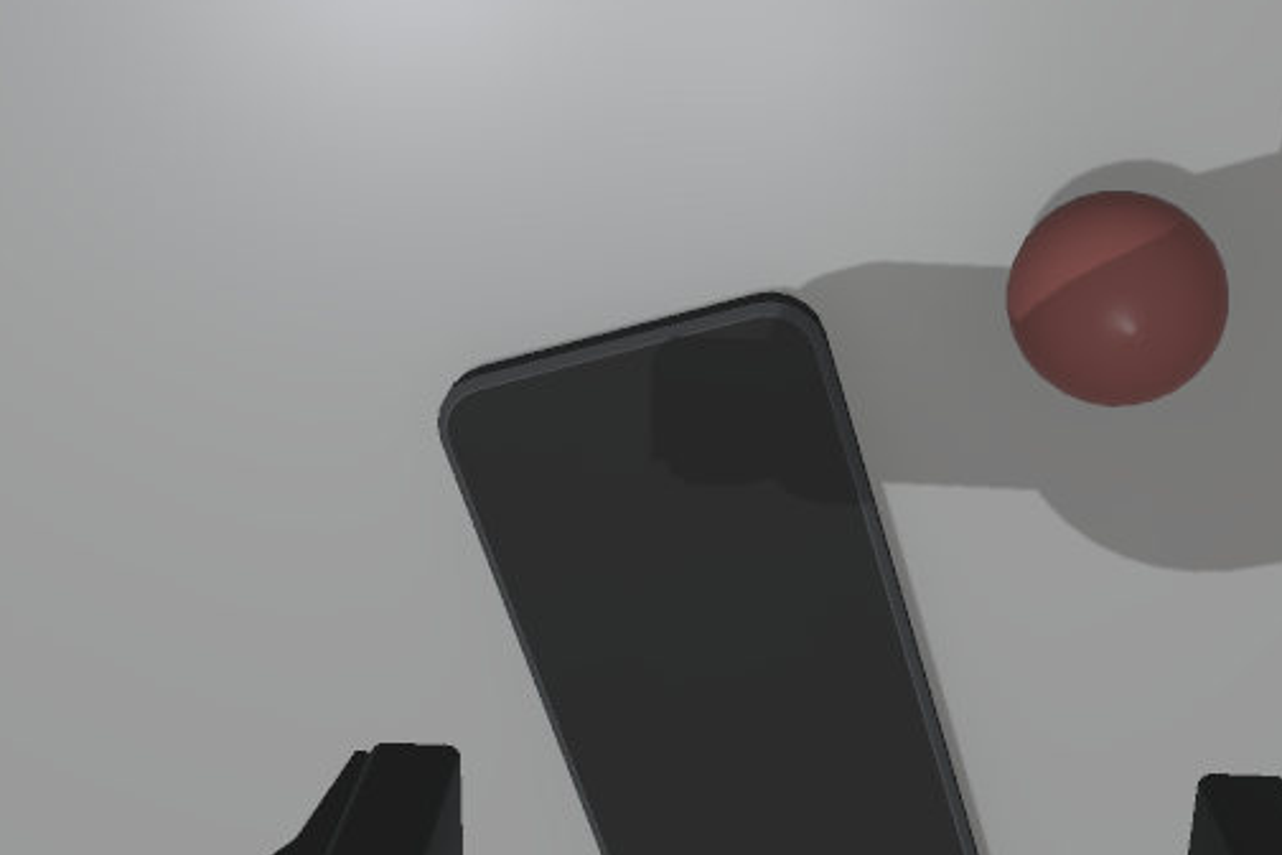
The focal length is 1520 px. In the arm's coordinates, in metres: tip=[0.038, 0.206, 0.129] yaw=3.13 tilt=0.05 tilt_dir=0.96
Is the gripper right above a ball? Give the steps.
Ball: at (1117, 298)
Where the gripper would land: (821, 471)
Offset right in the image: about 0.041 m
Offset up in the image: about 0.041 m
Image right, in the arm's axes = (cos(yaw), sin(yaw)) = (cos(3.13), sin(3.13)) = (-1.000, 0.012)
Image up, in the arm's axes = (-sin(yaw), cos(yaw)) = (-0.012, -1.000)
Move = offset right * image right + offset up * image up = 0.041 * (-1.000, 0.012) + 0.041 * (-0.012, -1.000) = (-0.041, -0.041) m
Target = tip + move = (0.038, 0.206) + (-0.041, -0.041) = (-0.003, 0.165) m
Distance to move = sqrt((-0.041)^2 + (-0.041)^2) = 0.058 m
Lined up (within 0.02 m)? 0.058 >= 0.02, so no
